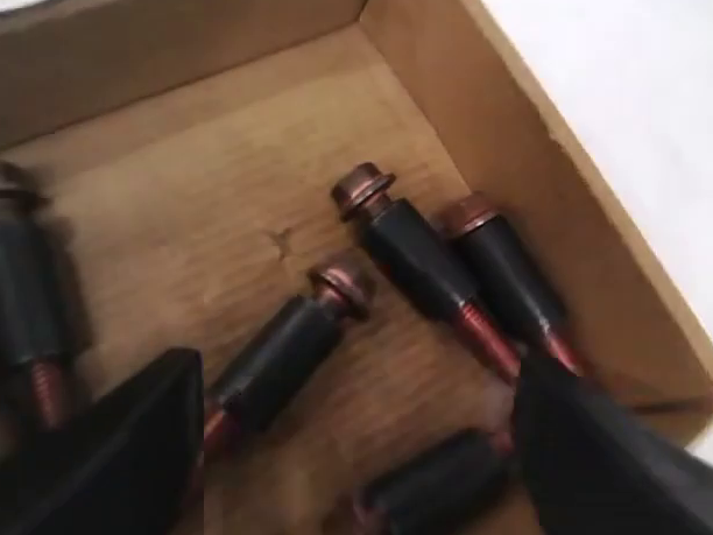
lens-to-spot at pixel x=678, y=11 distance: 225 millimetres
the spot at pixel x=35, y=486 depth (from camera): 70 millimetres
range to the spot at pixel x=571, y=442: 95 millimetres
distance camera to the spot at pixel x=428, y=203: 175 millimetres
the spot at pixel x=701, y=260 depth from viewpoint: 198 millimetres
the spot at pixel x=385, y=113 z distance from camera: 180 millimetres
